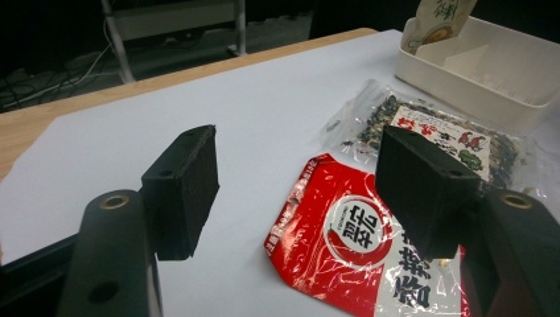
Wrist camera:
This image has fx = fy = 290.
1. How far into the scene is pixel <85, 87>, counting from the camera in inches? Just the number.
64.5
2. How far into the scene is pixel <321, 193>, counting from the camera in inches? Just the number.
11.7
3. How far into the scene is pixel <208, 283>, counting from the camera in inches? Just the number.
8.9
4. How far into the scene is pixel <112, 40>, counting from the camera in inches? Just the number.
58.8
